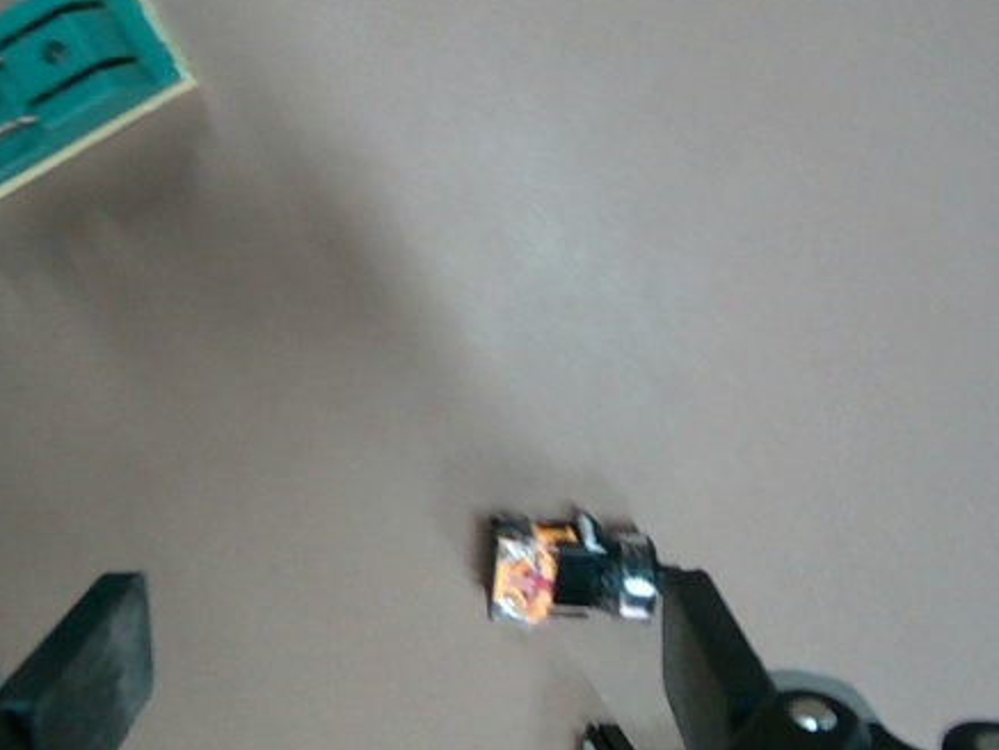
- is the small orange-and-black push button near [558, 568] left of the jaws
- No.
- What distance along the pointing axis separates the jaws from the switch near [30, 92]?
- 5.8 in more.
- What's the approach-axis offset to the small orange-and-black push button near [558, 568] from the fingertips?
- 6.9 in ahead.
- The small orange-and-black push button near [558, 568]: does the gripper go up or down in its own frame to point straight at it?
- Move down.
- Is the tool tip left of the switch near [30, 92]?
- No.
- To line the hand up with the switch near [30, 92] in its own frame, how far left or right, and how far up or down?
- Go 5.2 in to the left and 4.2 in up.
